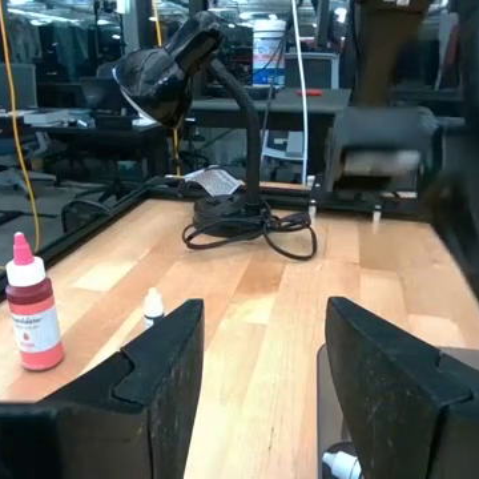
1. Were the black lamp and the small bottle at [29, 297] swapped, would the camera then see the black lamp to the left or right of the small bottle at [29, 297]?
left
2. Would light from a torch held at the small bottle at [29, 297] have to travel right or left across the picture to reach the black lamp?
right
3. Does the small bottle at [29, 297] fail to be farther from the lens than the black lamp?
yes
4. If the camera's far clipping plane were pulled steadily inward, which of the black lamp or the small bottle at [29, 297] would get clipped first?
the black lamp
